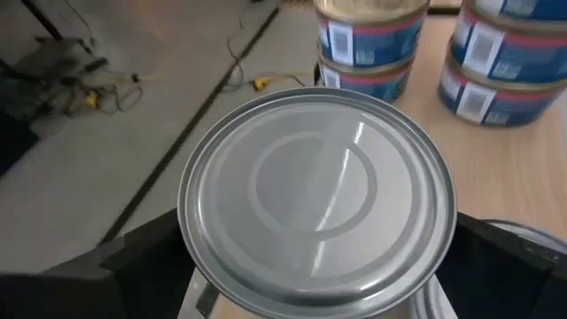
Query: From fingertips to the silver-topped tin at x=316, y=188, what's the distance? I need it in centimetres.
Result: ~2.1 centimeters
